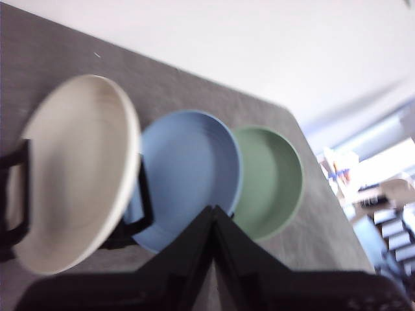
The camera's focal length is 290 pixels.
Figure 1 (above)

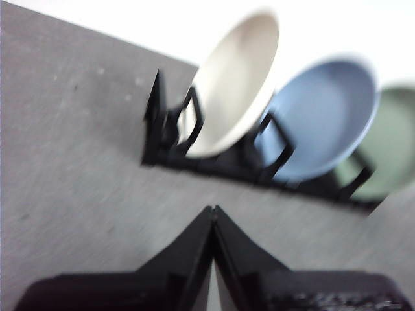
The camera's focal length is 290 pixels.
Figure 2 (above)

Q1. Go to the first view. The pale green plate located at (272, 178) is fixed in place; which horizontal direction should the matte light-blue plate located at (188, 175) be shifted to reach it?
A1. right

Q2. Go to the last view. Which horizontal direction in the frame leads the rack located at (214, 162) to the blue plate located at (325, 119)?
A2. right

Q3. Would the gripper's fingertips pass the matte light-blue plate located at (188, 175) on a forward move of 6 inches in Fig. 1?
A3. no

